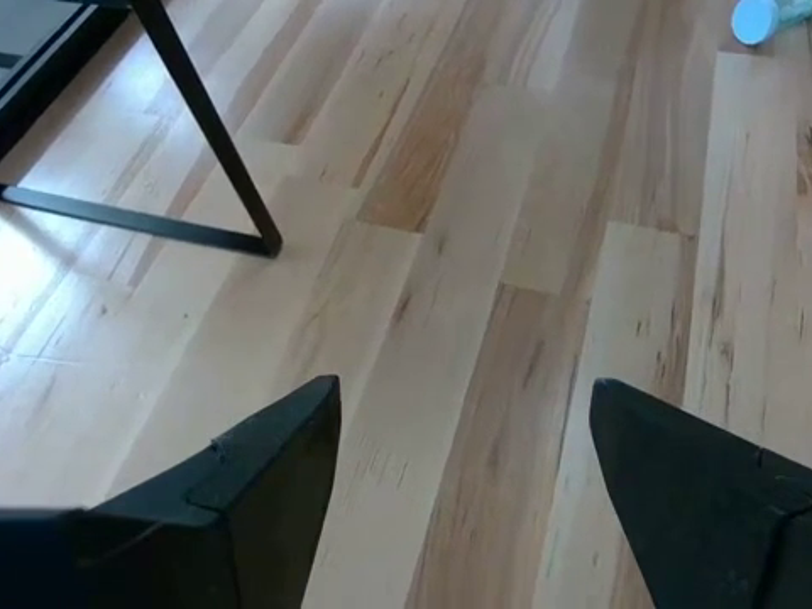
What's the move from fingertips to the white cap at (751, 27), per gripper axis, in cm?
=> right 18.0 cm / up 10.2 cm / forward 26.0 cm
